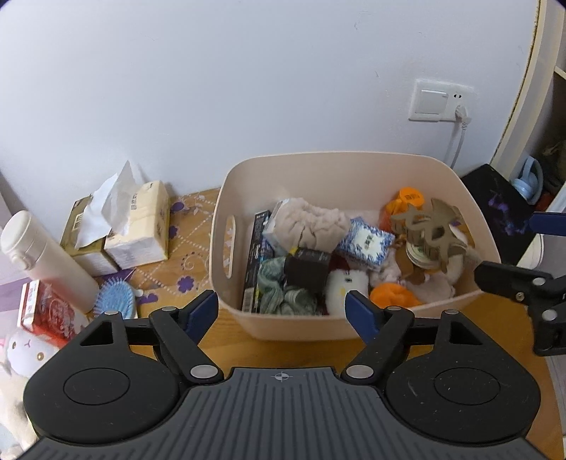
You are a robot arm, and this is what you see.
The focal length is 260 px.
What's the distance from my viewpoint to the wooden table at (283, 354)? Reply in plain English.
Its depth is about 293 mm.
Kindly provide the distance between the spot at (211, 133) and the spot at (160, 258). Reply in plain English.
207 mm or so.
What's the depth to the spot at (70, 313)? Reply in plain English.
Close to 249 mm.
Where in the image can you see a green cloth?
(283, 292)
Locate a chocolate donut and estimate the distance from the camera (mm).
I'd need a view that shows the chocolate donut, and this one doesn't.
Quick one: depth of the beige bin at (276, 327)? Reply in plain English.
Close to 235 mm.
